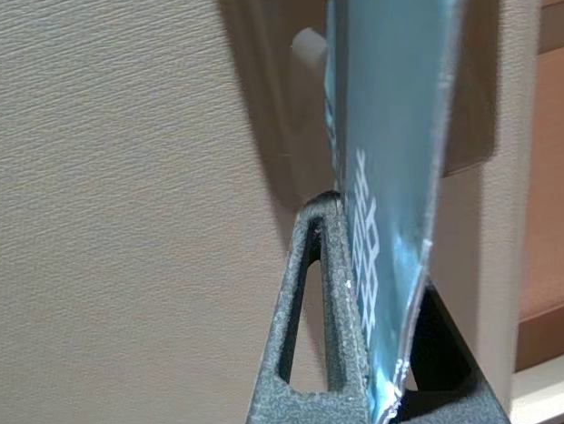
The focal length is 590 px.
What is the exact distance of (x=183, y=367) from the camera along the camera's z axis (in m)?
0.245

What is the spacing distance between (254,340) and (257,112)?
104mm

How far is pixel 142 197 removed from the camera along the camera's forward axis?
19.7 centimetres

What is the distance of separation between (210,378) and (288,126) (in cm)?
12.1

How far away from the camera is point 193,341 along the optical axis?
239 mm

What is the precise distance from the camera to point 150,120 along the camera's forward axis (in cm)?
18.5

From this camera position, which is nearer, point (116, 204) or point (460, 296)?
point (116, 204)

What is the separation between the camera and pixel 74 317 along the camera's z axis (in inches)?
8.45

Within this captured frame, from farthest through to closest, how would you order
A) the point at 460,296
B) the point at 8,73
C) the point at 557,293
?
the point at 557,293 → the point at 460,296 → the point at 8,73

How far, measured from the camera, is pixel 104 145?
0.184m

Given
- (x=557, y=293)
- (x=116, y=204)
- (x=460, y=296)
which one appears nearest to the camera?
(x=116, y=204)

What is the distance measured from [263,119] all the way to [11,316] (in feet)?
0.364

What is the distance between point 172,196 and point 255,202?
0.030 meters

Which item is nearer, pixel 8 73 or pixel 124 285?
pixel 8 73

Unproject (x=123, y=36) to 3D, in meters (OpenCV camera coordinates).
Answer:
(-0.044, -0.049, 0.169)

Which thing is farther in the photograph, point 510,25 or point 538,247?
point 538,247

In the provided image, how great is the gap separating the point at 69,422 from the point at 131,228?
0.097 meters

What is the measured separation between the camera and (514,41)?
0.204 metres

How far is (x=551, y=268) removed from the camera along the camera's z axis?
57.1 centimetres

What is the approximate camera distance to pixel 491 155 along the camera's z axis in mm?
231

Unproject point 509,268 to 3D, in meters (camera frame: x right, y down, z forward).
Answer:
(0.107, 0.027, 0.276)

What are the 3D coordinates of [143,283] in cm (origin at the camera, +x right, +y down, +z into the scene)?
(-5.0, 2.6, 21.6)

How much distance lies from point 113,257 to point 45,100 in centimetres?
6.0
